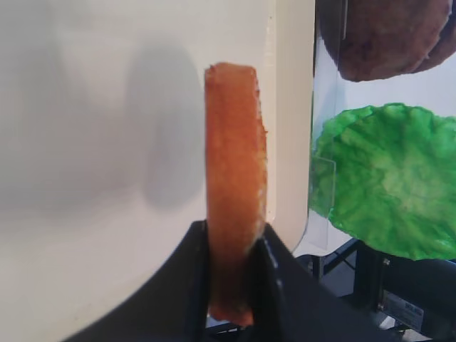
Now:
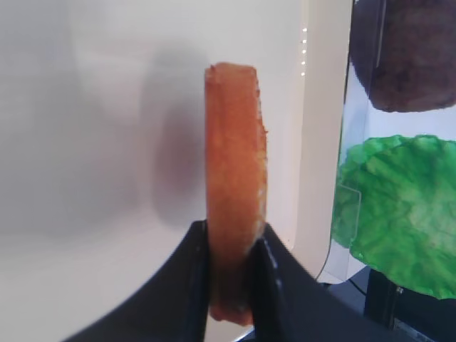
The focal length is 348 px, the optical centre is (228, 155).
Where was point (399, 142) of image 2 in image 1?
[370, 112]
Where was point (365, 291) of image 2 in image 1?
[353, 266]
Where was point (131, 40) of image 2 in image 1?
[99, 15]
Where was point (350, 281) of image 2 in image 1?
[337, 254]
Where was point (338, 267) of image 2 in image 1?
[319, 236]
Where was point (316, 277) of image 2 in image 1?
[295, 246]
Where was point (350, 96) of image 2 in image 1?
[319, 69]
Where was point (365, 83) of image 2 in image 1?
[334, 55]
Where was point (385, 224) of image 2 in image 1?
[361, 192]
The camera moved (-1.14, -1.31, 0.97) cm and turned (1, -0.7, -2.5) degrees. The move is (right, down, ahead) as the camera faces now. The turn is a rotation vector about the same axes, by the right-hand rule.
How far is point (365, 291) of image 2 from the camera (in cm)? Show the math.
Same point in image 1: (353, 266)
Lens distortion: small
Without the rotation = (353, 266) rotated by (-1, 0.7, 2.5) degrees = (353, 279)
Disparity in x = 353 − 365 = -12 px
Pixels from centre = 353 − 228 = 125 px
Depth = (focal length × move right − pixels from centre × move ahead) / disparity = (348 × (-1.14) − 125 × 0.97) / (-12) = (-396.72 − 121.25) / (-12) = -517.97 / (-12) = 43.2 cm
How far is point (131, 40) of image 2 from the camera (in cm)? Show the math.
Same point in image 1: (99, 15)
Lens distortion: small
Without the rotation = (99, 15) rotated by (-1, 0.7, 2.5) degrees = (111, 17)
Disparity in y = 17 − 40 = -23 px
Pixels from centre = 17 − 155 = -138 px
Depth = (focal length × move down − pixels from centre × move ahead) / disparity = (348 × (-1.31) − (-138) × 0.97) / (-23) = (-455.88 − (-133.86)) / (-23) = -322.02 / (-23) = 14.0 cm
